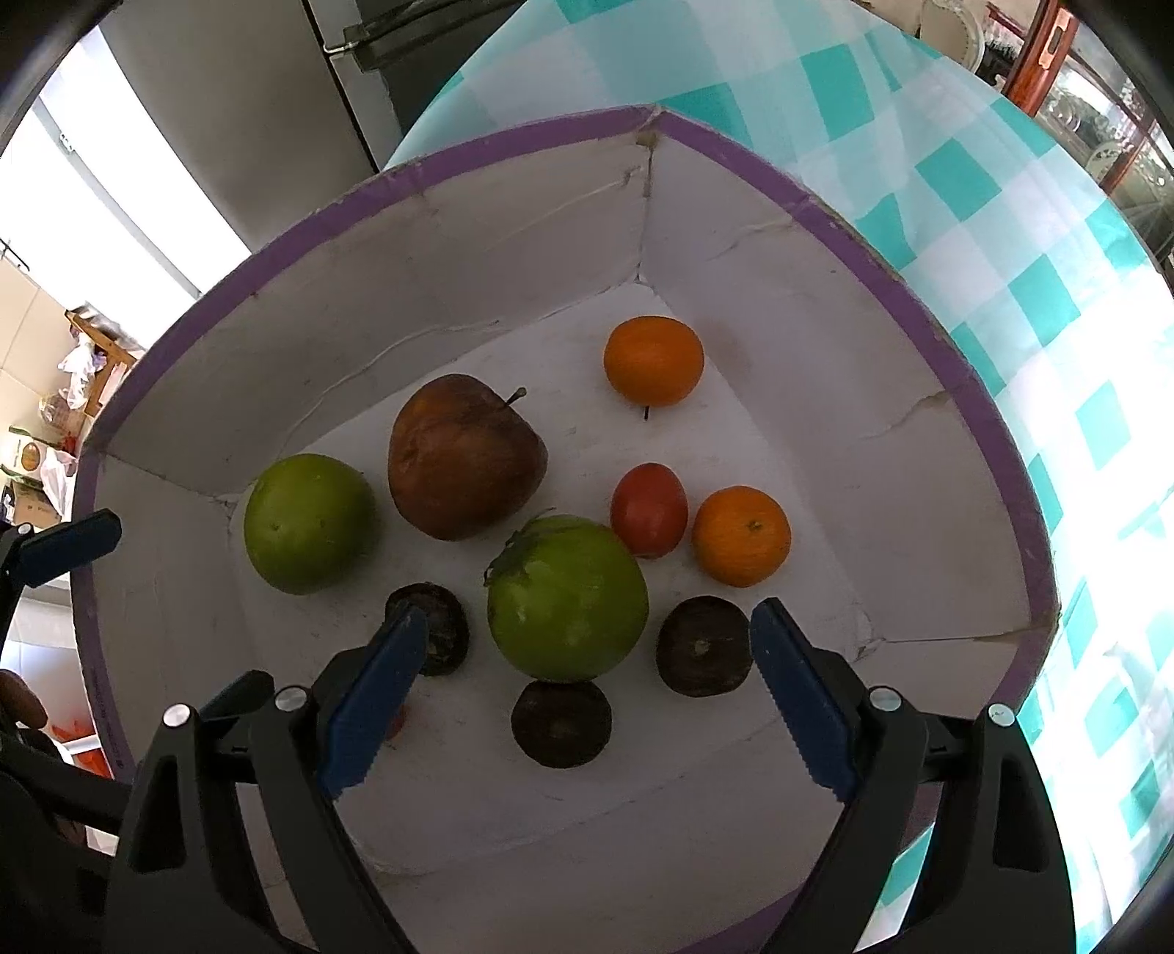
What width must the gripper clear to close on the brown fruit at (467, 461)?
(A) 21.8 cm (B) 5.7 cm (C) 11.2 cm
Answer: B
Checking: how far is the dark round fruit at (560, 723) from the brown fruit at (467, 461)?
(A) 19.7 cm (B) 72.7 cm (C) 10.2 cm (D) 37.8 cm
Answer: C
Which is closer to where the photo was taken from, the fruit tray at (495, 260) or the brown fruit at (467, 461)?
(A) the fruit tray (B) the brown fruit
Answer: B
